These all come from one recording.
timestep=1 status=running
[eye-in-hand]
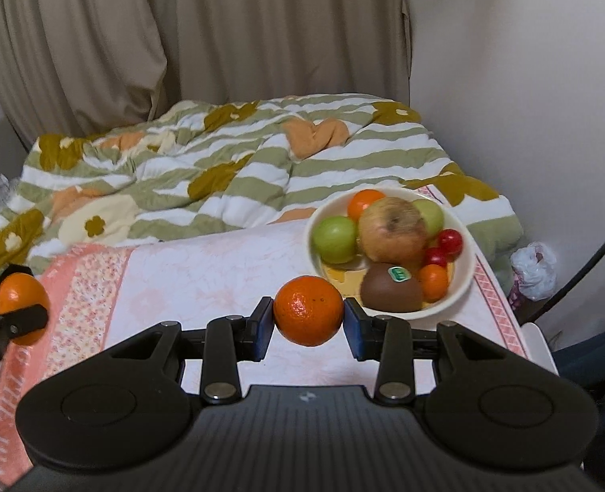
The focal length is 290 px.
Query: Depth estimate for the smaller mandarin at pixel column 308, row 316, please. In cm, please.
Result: about 12.7 cm
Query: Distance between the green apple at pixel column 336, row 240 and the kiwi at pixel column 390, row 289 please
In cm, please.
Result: about 8.0 cm
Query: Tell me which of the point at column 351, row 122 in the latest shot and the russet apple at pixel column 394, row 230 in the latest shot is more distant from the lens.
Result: the point at column 351, row 122 in the latest shot
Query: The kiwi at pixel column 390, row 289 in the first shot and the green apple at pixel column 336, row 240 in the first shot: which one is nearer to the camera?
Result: the kiwi
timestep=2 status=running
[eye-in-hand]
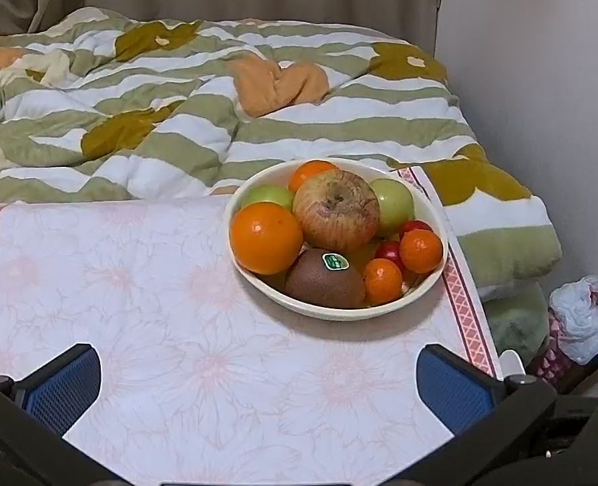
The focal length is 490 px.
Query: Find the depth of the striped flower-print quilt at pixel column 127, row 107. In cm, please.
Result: about 96.9 cm
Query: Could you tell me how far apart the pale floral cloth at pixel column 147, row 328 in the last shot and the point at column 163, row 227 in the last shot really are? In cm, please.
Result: about 11.9 cm
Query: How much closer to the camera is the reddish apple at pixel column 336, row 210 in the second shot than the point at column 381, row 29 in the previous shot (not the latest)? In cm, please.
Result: 69.4 cm
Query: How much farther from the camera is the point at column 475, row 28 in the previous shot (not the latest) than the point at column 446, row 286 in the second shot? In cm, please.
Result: 19.2 cm
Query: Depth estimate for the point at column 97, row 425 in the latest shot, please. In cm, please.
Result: about 32.2 cm
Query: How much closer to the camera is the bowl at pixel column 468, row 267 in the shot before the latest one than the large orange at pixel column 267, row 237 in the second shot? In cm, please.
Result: 8.7 cm
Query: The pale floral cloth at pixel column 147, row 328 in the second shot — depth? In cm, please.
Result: about 38.8 cm
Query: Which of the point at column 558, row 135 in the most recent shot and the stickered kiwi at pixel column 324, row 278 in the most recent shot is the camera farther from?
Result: the point at column 558, row 135 in the most recent shot
